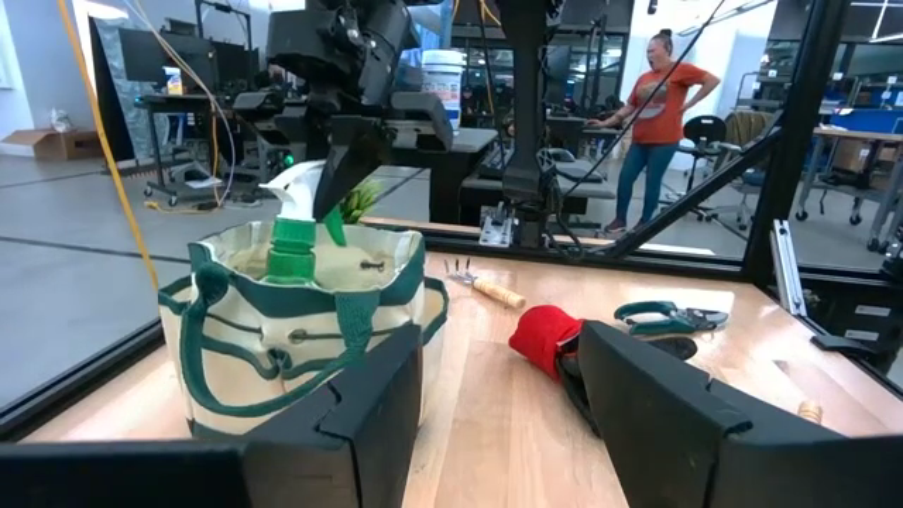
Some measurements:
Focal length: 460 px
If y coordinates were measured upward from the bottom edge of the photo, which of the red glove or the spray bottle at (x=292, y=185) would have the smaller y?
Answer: the red glove
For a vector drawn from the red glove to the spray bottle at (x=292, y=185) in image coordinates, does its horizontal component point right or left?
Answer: left
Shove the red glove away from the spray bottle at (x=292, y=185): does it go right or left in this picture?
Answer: right
